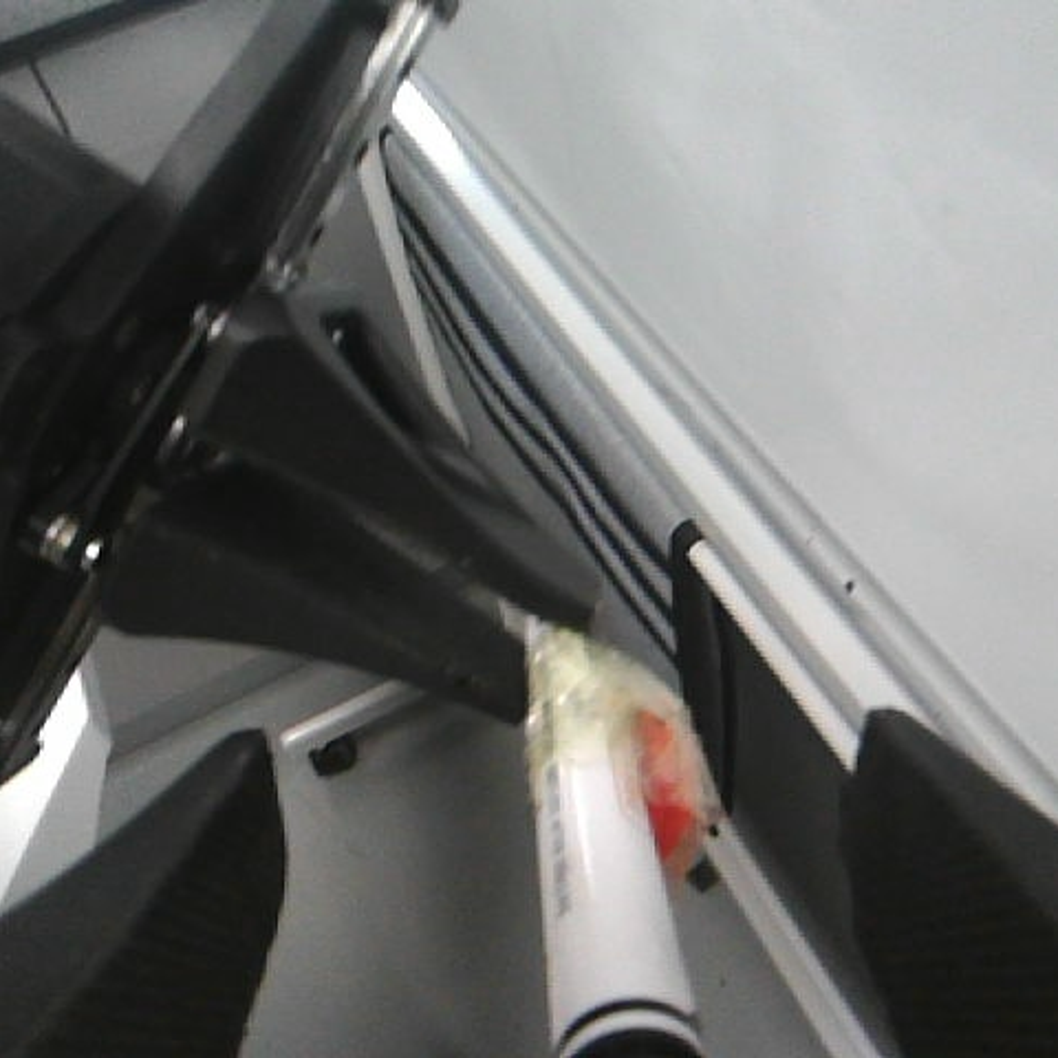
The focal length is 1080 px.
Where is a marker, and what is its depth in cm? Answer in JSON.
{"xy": [602, 882], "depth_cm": 11.5}
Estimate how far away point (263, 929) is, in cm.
10.4
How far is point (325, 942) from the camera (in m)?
1.159
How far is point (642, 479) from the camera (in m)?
0.481
